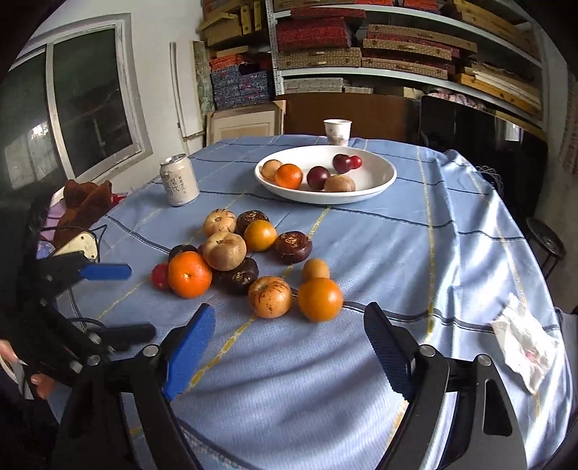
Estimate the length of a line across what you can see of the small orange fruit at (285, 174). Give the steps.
Real span ~ 4.6 cm
Edges: (274, 172), (302, 179)
Apparent span = sqrt((302 - 274)**2 + (179 - 172)**2) = 29 px
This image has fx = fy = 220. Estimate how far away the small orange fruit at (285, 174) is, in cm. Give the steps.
Depth = focal length * real span / apparent span = 220 * 4.6 / 29 = 34.9 cm
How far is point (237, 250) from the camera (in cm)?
20.3
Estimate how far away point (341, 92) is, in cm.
110.8
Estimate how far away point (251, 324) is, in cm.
18.8
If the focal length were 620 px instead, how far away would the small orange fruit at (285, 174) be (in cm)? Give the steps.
Depth = focal length * real span / apparent span = 620 * 4.6 / 29 = 98.3 cm
